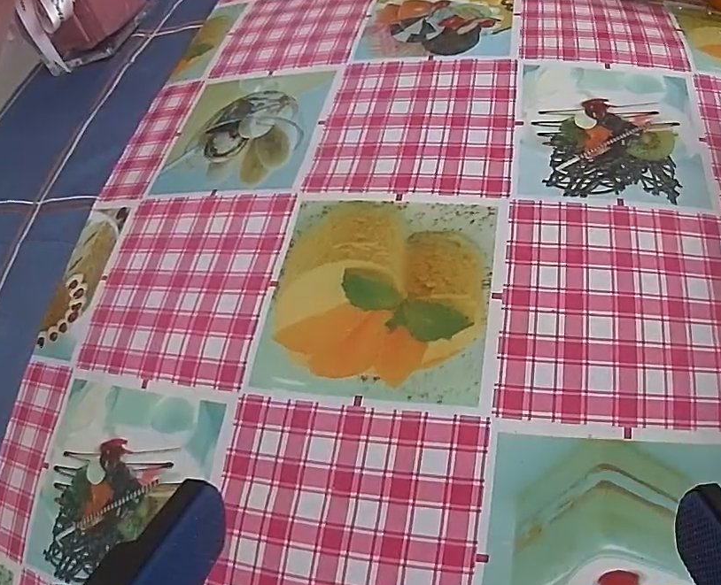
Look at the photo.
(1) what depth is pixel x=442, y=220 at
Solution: about 29.0 cm
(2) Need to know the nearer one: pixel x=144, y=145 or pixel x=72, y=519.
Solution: pixel x=72, y=519
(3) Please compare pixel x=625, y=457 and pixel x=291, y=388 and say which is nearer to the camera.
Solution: pixel x=625, y=457
